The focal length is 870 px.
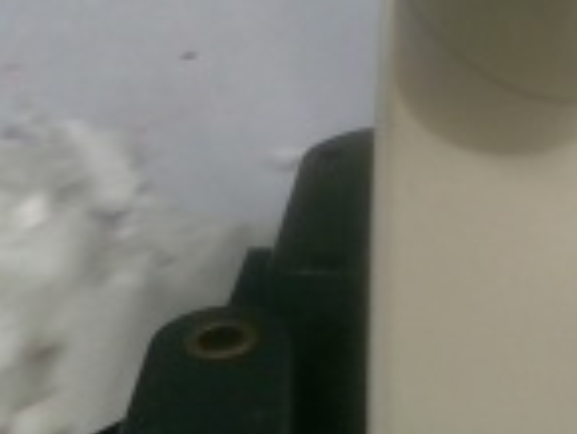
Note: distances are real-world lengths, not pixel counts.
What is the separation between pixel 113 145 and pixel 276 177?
1.57 inches

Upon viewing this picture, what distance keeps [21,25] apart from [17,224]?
2.54 inches

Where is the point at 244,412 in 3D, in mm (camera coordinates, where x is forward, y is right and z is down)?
(66, -3, 14)

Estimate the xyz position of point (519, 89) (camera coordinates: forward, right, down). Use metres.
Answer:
(0.086, 0.024, -0.013)

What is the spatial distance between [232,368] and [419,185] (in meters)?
0.028

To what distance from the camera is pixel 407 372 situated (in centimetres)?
7.5

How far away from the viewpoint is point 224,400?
6.7cm

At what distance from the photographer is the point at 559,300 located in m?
0.077

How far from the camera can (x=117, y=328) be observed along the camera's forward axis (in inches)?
7.43

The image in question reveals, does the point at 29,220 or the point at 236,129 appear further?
the point at 236,129

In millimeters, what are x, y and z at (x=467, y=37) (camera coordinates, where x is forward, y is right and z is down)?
(83, 18, -18)

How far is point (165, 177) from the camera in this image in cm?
21.4

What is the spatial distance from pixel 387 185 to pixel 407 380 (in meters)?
0.021

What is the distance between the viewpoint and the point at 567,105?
87 mm

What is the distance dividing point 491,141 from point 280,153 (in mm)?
136

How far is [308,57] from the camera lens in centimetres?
24.4

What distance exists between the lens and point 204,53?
0.790ft

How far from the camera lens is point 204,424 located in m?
0.065

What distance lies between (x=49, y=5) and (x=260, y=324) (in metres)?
0.191
